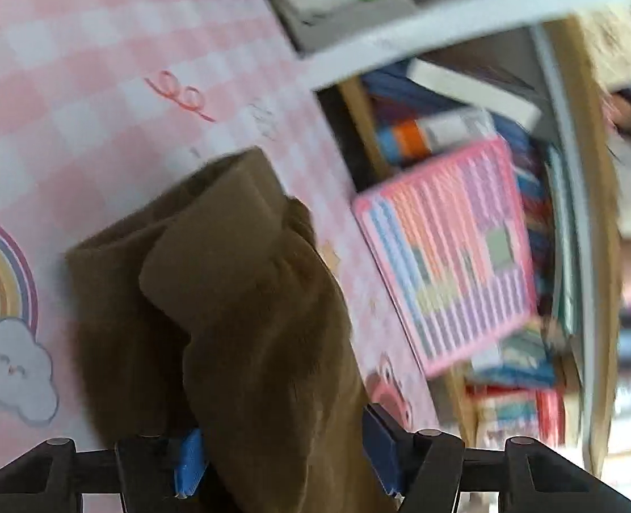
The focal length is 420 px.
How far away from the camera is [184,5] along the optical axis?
274 millimetres

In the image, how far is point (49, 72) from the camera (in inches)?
6.19

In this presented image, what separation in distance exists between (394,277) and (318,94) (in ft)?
0.815

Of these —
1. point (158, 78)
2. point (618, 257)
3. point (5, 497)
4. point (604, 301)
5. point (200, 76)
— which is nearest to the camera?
point (5, 497)

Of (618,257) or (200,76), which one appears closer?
(200,76)

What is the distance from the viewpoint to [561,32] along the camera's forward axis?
0.408 meters

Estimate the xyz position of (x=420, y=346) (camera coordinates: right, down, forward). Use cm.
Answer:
(15.1, 12.6, 58.7)

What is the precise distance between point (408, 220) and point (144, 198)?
358 mm

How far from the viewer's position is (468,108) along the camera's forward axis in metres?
0.466

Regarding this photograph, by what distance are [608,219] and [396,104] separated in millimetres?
317

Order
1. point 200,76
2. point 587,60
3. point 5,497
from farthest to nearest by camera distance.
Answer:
point 587,60
point 200,76
point 5,497

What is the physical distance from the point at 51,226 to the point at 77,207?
17mm

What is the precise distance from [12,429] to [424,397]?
23.15 inches

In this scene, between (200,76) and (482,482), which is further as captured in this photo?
(200,76)

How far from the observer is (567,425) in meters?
0.729

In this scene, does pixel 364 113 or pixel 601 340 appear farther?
pixel 601 340

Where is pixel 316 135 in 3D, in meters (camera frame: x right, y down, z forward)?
(0.003, -0.131, 0.446)

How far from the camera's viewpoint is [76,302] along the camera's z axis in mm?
152

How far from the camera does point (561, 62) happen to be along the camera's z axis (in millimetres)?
461

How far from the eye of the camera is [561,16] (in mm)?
377

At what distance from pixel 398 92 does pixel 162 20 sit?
0.356 meters

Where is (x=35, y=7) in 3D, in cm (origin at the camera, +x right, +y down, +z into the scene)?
(-13.5, -13.2, 15.1)

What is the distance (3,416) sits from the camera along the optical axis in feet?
0.355
